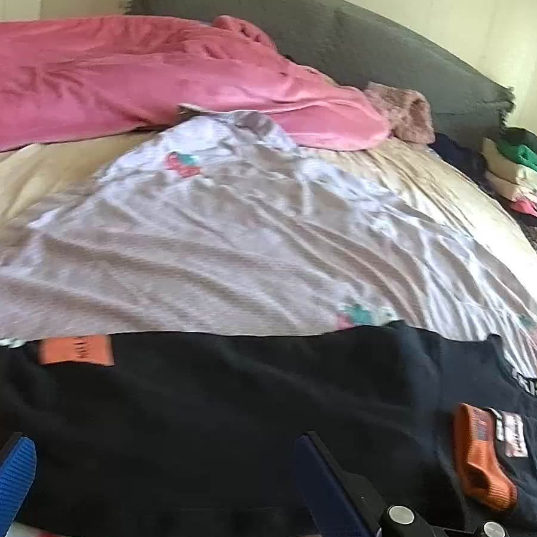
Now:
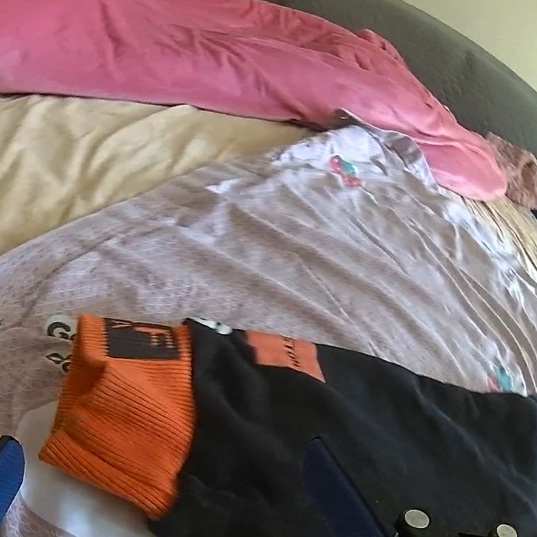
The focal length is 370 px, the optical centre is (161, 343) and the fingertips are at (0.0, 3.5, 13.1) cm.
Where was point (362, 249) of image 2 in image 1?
[176, 237]
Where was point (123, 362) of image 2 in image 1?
out of view
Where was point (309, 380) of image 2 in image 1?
[93, 366]
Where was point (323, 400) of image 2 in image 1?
[109, 381]
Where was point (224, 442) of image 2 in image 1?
[16, 429]
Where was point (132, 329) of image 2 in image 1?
out of view
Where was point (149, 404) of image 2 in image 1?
out of view
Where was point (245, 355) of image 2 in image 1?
[34, 359]
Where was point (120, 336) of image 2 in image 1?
out of view
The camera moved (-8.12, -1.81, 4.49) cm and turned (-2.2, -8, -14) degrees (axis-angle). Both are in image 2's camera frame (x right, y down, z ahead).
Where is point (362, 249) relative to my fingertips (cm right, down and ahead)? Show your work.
Same point in image 1: (176, 237)
Lens distortion: too large to triangulate
Depth ≈ 24.8 cm
Right of the camera ≈ 15.5 cm
Down from the camera ≈ -7.2 cm
Offset = (right, down, depth) − fingertips = (15.5, -7.2, 24.8) − (0.0, 3.5, 13.1) = (15.5, -10.7, 11.7) cm
Between the fingers? no
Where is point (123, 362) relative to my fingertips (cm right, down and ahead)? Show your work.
Same point in image 1: out of view, so can't triangulate
Depth ≈ 14.0 cm
Right of the camera = (x − centre x) × depth ÷ focal length = (123 − 161) × 14.0 ÷ 370 = -1.4 cm
Down from the camera = (y − centre y) × depth ÷ focal length = (362 − 343) × 14.0 ÷ 370 = 0.7 cm
Offset = (right, down, depth) − fingertips = (-1.4, 0.7, 14.0) − (0.0, 3.5, 13.1) = (-1.4, -2.8, 0.9) cm
Between the fingers? no
